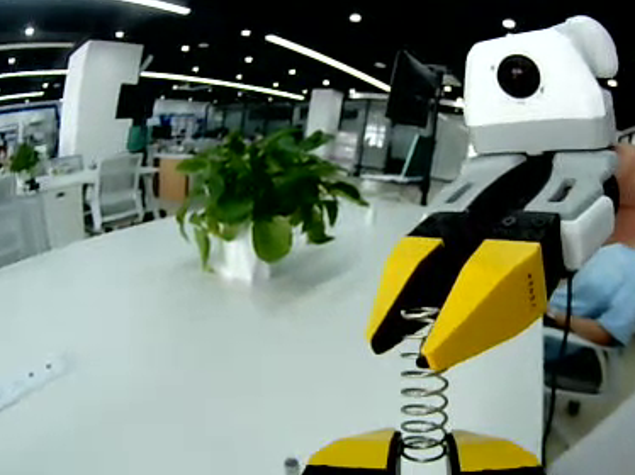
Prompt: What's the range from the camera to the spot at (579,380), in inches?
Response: 35.2 inches from the camera.

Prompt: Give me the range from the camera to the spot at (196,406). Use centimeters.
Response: 36.4 centimeters or so.

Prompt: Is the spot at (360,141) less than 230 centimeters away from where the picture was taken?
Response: No.

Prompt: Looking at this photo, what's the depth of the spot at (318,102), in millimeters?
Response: Its depth is about 5820 millimeters.

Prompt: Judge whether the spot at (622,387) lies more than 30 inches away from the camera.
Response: Yes.

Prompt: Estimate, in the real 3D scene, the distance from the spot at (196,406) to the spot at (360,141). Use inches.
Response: Around 217.4 inches, point to point.

